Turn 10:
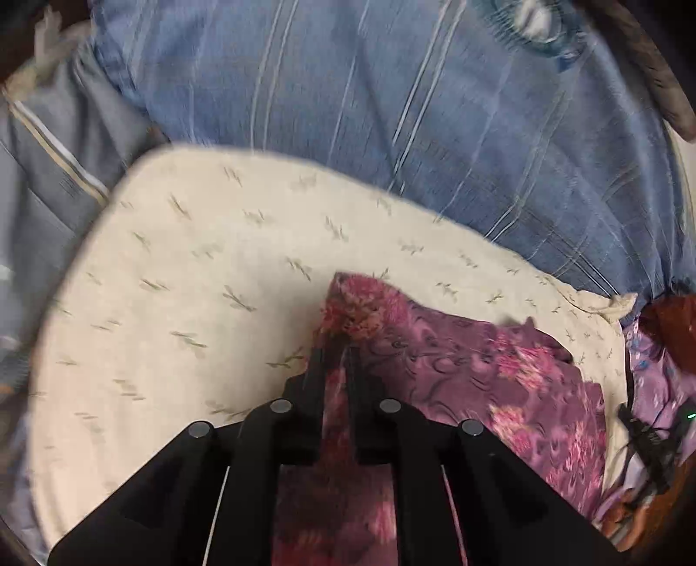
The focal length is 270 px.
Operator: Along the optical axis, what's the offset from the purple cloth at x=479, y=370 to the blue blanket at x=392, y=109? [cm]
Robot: 3.2 cm
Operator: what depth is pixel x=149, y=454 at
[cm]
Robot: 10.4 cm
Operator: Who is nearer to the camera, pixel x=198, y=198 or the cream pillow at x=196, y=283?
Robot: the cream pillow at x=196, y=283
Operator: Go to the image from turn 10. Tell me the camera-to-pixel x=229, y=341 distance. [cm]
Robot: 15.6 cm
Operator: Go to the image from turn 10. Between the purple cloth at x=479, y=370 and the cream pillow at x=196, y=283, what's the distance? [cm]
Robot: 20.9 cm
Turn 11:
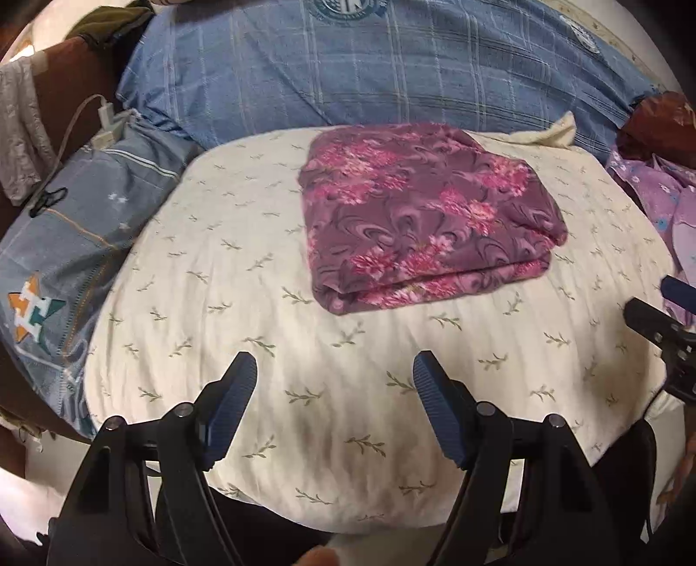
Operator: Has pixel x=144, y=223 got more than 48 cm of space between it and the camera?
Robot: no
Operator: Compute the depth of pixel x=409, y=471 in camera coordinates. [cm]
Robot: 13.0 cm
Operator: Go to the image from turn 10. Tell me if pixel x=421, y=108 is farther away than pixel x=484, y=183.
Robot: no
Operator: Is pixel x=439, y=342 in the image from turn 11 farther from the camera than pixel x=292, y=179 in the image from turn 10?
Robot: no
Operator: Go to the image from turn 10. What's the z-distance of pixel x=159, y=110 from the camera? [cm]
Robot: 17.8 cm
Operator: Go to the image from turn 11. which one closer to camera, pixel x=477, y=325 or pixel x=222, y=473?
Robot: pixel x=222, y=473
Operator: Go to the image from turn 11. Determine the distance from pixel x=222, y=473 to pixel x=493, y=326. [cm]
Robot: 22.1 cm
